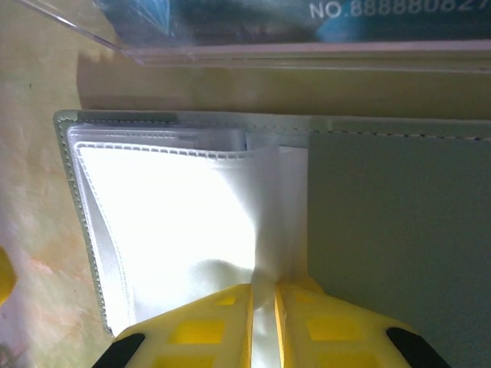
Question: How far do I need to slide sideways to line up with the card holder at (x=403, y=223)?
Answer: Right 3.1 cm.

